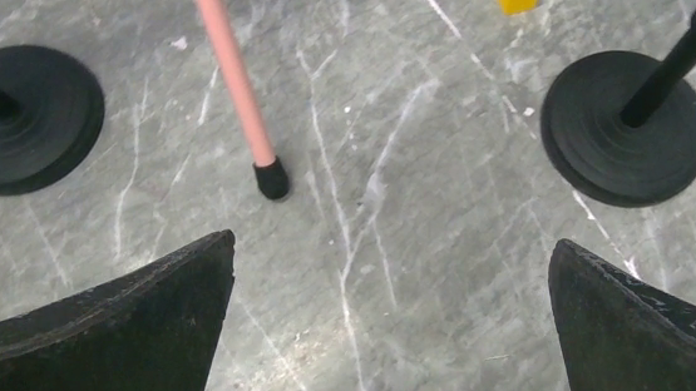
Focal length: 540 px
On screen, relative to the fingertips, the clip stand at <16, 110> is higher.
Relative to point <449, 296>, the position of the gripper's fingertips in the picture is higher.
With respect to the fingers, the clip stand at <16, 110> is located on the left.
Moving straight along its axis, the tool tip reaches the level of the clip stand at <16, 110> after 178 mm.
